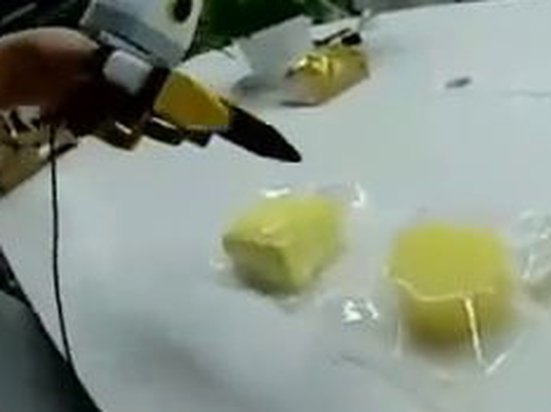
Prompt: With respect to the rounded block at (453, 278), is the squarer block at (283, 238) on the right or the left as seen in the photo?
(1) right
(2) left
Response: 2

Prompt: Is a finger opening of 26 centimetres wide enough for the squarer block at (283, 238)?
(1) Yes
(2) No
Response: 1

